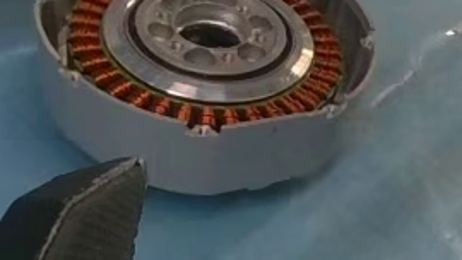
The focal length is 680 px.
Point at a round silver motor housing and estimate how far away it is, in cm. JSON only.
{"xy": [250, 154], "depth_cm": 16.6}
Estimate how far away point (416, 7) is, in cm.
29.0
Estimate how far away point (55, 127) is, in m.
0.20
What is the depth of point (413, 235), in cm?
19.3
